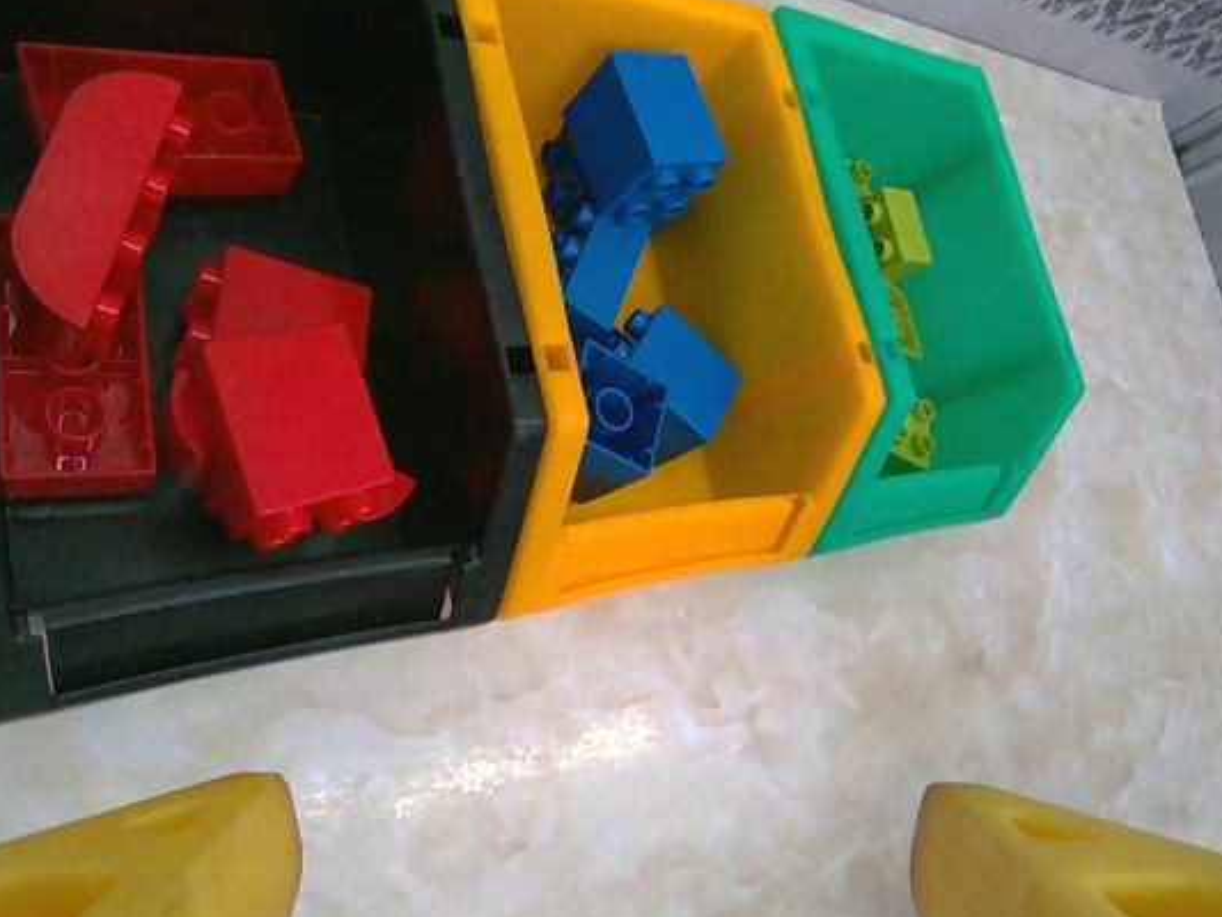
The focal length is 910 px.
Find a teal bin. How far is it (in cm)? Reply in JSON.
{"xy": [993, 372], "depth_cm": 36.7}
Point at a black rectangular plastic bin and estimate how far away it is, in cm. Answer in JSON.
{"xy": [35, 636], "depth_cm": 17.4}
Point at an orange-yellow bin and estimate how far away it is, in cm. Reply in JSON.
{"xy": [748, 264], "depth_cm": 30.6}
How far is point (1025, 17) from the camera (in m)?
0.520
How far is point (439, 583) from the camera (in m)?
0.228
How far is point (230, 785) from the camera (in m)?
0.087
